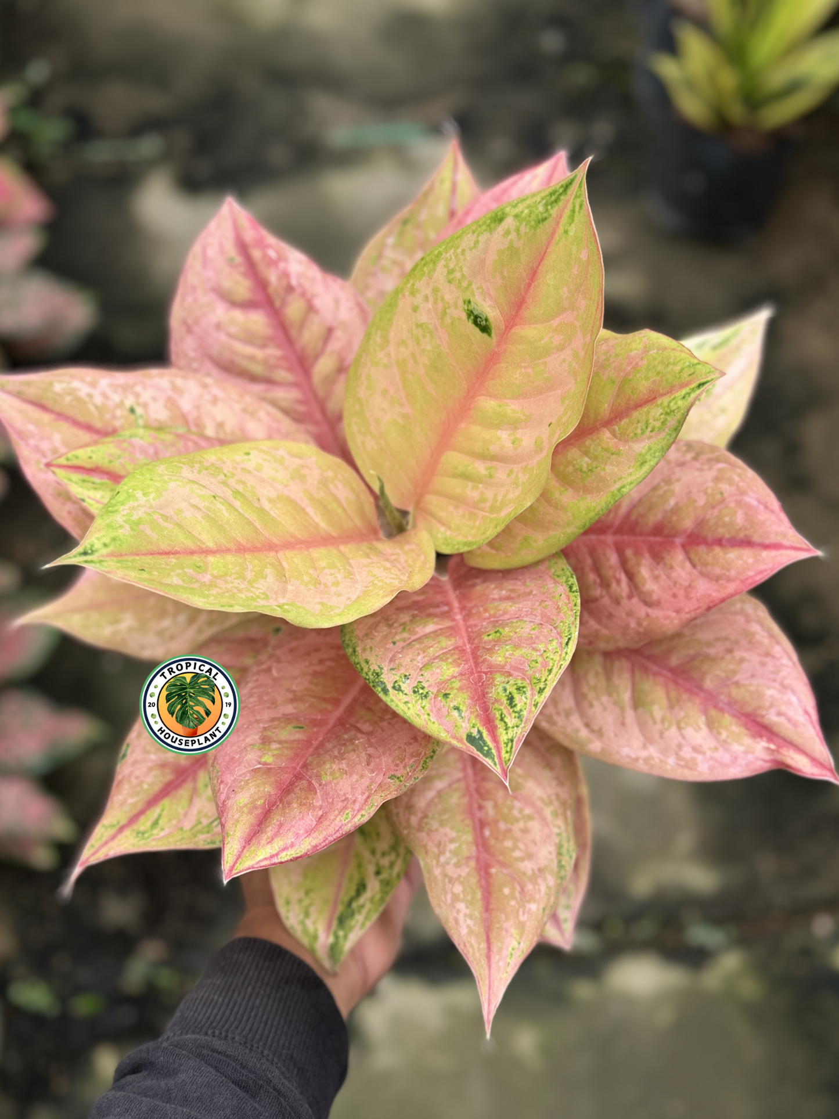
Q: Would the sweater cuff be farther from the viewpoint than the speckled leaf at x=480, y=366?
A: Yes.
Q: Report the depth value at the pink leaf at x=492, y=852. Report lengths in inches. A rough figure will do.
A: 24
Q: What is the depth value of point x=658, y=401? Report lengths in inches. A rough figure will do.
A: 21
Q: Could you estimate how far point x=114, y=522 is from the camera? Report lengths in inches. A rough figure will do.
A: 20
